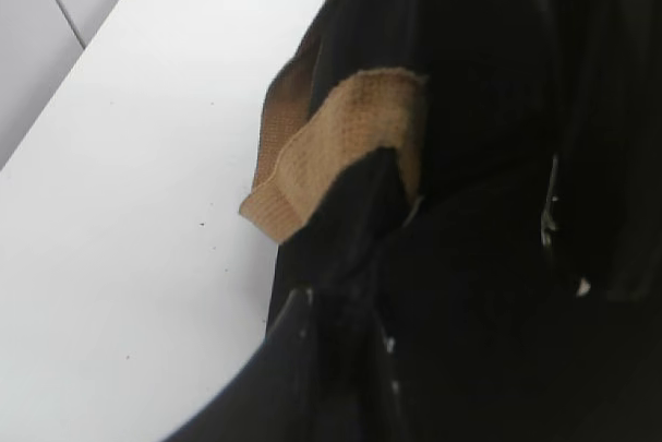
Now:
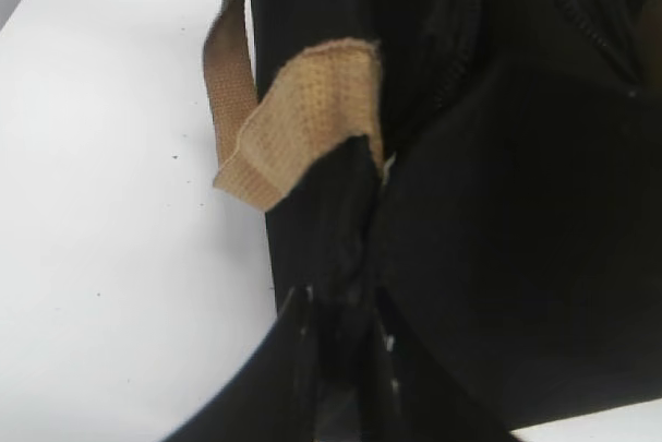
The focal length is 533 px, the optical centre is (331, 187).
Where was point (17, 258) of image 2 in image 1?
[53, 321]
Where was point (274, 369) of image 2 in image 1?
on the gripper
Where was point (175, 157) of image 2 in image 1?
[201, 224]
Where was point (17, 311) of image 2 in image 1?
[51, 373]
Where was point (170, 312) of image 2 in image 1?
[191, 376]
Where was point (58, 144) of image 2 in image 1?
[95, 215]
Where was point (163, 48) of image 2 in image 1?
[192, 126]
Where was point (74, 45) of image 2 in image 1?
[113, 123]
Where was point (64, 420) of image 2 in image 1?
out of view
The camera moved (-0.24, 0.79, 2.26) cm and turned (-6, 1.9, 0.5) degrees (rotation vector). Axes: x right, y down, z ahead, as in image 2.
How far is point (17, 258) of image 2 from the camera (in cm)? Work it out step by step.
Match in image 1: (53, 321)
Lens distortion: small
Corrected for the turn = (53, 321) rotated by (6, -1.9, -0.5) degrees = (37, 267)
Shift in x = 37 - 17 = 20 px
Pixels from centre = 37 - 331 = -294 px
Depth = (focal length * move right - pixels from centre * move ahead) / shift = (533 * (-0.24) - (-294) * 2.26) / 20 = (-127.92 - (-664.44)) / 20 = 536.52 / 20 = 26.8 cm
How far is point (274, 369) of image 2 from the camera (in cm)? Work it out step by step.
Match in image 1: it moves with the camera, so can't triangulate
Depth by eye ≈ 8.4 cm
